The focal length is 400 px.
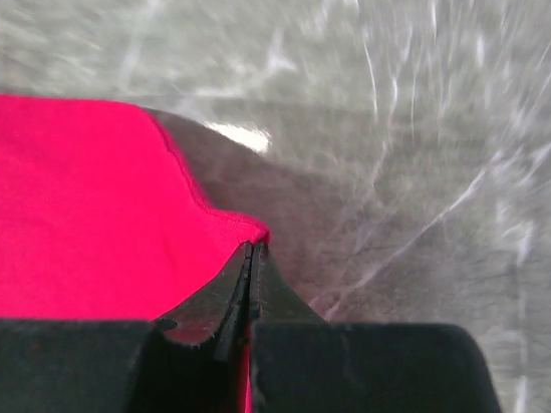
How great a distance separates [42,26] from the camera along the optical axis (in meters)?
0.350

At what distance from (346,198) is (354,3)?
0.142 m

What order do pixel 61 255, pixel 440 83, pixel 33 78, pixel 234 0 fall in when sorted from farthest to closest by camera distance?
1. pixel 33 78
2. pixel 61 255
3. pixel 234 0
4. pixel 440 83

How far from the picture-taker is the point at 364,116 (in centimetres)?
29.0

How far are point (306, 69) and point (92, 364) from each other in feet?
0.958

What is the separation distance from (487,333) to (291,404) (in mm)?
303

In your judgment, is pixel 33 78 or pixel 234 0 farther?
pixel 33 78

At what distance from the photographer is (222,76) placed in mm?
313

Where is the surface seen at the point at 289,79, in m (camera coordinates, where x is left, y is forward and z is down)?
(-0.011, 0.300, -0.097)

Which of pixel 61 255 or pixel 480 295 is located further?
pixel 61 255

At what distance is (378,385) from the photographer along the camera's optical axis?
3.1 cm

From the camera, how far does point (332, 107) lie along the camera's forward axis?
0.295 metres

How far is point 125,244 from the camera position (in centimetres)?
31.9

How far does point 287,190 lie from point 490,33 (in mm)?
176

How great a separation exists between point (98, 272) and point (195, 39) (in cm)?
20.7

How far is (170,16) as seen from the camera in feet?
1.047

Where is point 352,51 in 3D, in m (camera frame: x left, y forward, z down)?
(-0.056, 0.287, -0.113)

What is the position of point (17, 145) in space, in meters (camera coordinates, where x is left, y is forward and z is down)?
(0.229, 0.343, -0.054)

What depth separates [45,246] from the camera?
33.4cm

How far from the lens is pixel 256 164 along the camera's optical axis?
0.313 meters

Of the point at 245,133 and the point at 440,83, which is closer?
the point at 440,83

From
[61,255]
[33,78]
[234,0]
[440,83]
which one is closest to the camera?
[440,83]

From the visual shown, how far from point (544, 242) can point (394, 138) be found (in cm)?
12.2
